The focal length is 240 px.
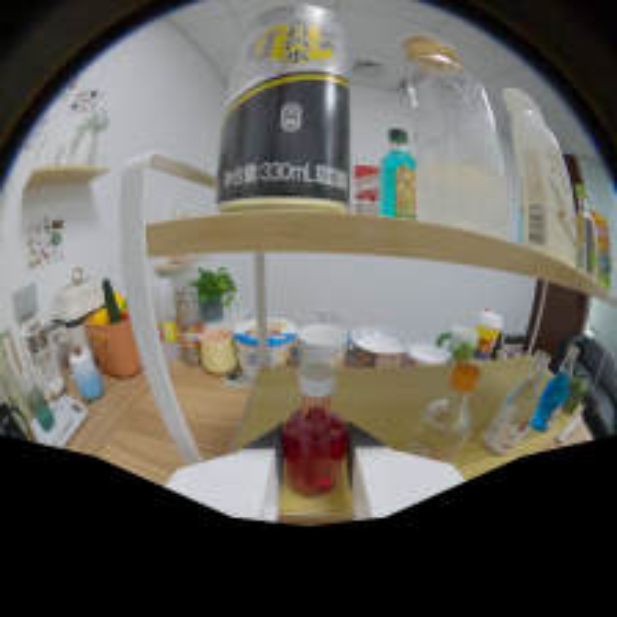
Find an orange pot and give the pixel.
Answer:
[114,337]

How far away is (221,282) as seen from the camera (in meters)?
1.242

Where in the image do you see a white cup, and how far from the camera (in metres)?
[320, 345], 0.492 metres

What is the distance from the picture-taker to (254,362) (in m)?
0.496

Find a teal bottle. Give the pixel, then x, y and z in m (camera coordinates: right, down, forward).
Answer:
[398,177], at (0.073, -0.109, 0.166)

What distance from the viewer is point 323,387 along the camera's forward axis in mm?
96

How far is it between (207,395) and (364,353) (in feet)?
1.159

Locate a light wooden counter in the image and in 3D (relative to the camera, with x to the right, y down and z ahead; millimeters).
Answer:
(400, 392), at (103, 93, 246)

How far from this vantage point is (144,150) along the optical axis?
73.2 cm

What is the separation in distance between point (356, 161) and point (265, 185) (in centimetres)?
195.8

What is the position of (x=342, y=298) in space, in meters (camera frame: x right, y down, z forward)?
(0.281, -0.093, 1.959)

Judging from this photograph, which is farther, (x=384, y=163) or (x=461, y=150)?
(x=384, y=163)

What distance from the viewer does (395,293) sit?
6.353ft

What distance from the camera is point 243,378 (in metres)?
0.524

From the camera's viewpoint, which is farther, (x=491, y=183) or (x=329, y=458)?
(x=329, y=458)

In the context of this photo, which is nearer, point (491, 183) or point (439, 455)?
point (491, 183)

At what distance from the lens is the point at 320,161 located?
67 millimetres

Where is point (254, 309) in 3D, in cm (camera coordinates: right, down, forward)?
(-45.4, -0.2, 199.8)

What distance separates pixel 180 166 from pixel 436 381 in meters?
0.318

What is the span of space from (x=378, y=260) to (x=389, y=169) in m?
1.783

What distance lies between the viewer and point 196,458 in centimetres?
9.0

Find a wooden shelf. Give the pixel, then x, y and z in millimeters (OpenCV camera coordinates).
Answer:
(455, 249), at (44, -18, 61)

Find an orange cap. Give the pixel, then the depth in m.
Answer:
(466, 375), 0.108 m
